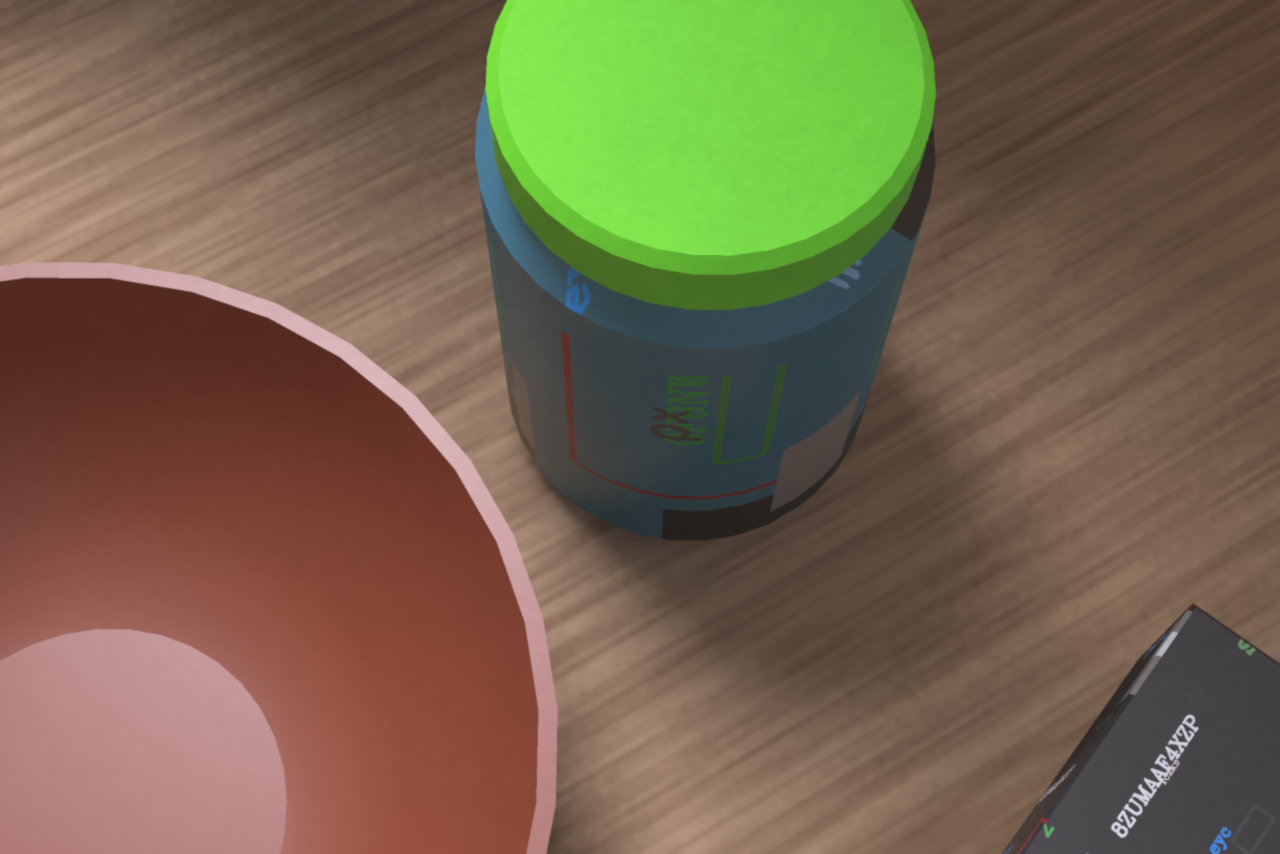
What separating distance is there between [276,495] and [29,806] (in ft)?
0.23

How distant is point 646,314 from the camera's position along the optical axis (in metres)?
0.27

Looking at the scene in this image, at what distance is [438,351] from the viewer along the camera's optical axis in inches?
14.54

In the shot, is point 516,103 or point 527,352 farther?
point 527,352

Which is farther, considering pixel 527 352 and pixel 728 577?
pixel 728 577

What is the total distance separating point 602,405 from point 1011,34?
16.1 cm

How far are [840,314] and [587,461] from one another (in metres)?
0.07

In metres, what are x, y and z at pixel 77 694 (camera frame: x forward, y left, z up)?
(0.336, 0.105, -0.050)

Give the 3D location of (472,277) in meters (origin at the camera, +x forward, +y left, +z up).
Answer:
(0.376, 0.035, 0.031)

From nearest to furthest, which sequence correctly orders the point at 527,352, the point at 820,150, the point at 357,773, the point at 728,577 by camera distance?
the point at 820,150 → the point at 527,352 → the point at 357,773 → the point at 728,577

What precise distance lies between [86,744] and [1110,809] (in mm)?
184

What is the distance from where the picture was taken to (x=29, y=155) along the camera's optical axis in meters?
0.39

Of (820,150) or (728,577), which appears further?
(728,577)

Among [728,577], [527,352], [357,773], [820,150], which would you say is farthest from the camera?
[728,577]

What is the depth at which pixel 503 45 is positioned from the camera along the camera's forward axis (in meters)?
0.27

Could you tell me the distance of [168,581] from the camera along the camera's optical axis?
343mm

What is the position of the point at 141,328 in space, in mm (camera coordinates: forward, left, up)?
(322, 89, 18)

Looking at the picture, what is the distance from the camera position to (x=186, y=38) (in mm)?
399

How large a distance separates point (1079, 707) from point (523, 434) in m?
0.12

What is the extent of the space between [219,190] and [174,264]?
2.0cm

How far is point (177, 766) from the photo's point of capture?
33.1 cm

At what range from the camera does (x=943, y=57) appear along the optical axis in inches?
15.71

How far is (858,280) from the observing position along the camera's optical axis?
27.1 cm
